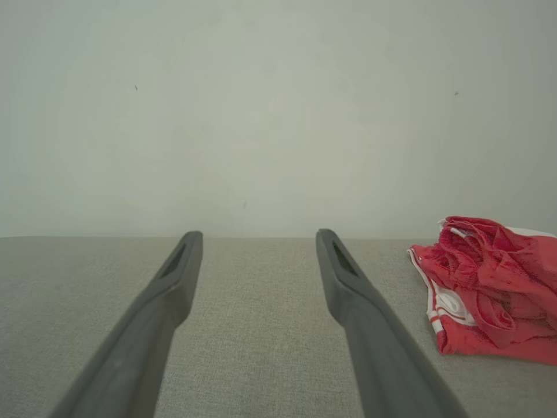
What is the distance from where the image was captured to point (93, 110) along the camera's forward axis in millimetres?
575

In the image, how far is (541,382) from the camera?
0.21m

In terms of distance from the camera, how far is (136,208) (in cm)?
63.9

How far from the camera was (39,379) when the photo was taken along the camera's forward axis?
0.22 m

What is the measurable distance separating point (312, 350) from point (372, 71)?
46.2 centimetres

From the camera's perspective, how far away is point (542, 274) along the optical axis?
222 millimetres

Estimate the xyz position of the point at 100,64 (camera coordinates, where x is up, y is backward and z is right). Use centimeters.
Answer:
(27.7, -54.6, -34.1)

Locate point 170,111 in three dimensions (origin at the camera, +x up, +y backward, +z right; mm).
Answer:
(190, -560, -210)

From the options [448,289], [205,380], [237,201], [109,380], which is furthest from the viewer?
[237,201]

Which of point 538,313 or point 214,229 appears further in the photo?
point 214,229

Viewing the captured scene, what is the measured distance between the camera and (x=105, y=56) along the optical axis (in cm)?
54.0

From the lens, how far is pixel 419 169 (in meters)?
0.55

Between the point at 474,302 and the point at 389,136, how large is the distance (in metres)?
0.36

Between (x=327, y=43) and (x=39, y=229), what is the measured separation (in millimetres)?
787

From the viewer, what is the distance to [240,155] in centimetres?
57.5

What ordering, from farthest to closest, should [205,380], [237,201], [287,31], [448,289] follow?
[237,201]
[287,31]
[448,289]
[205,380]

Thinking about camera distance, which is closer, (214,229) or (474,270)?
(474,270)

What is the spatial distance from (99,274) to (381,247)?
0.40 metres

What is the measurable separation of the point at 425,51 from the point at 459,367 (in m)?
0.48

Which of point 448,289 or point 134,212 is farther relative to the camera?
point 134,212

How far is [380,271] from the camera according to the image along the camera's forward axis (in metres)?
0.35

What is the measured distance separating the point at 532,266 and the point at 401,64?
1.300 feet

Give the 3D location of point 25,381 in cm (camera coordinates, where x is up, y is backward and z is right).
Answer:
(-14.7, -21.7, -21.8)
